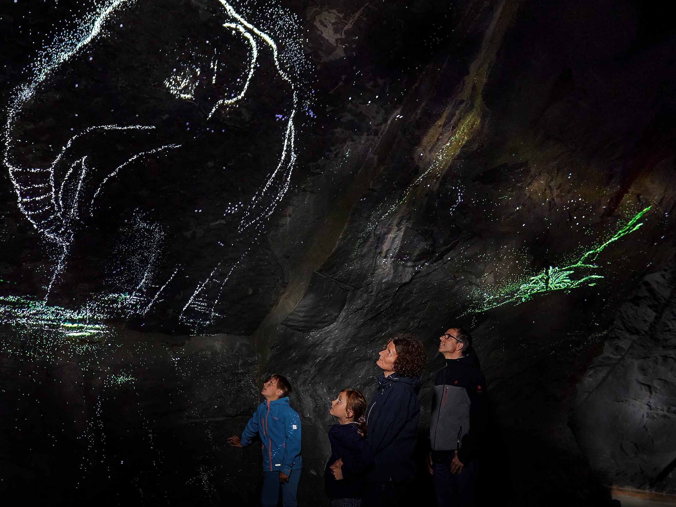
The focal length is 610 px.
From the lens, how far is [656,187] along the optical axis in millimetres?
5339

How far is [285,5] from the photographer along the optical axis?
3211 millimetres

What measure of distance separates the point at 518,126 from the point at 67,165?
9.54ft

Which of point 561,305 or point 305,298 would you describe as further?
point 561,305

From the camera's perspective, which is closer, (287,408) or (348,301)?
(287,408)

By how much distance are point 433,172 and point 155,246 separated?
197 cm

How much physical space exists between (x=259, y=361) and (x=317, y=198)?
1523 millimetres

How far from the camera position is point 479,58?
3.87 meters

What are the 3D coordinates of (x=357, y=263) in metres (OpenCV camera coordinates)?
(0.14, 0.08, 4.60)

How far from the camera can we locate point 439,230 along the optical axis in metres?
4.71

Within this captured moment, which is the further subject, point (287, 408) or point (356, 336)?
point (356, 336)

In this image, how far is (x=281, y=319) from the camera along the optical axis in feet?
15.5

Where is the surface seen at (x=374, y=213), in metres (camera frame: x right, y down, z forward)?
(0.26, -0.28, 4.37)

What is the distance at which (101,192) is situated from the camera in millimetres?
3474

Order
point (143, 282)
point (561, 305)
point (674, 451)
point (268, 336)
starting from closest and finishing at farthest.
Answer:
1. point (143, 282)
2. point (268, 336)
3. point (561, 305)
4. point (674, 451)

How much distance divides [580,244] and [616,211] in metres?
0.39

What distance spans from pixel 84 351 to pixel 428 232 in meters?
2.62

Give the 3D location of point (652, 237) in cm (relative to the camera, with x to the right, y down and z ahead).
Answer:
(294, -15, 589)

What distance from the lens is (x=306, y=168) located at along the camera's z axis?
156 inches

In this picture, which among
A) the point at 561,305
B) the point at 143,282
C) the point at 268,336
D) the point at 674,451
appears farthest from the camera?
the point at 674,451

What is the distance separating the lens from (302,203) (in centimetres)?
416

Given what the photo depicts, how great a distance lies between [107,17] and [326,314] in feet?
8.74

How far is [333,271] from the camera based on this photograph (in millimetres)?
4565
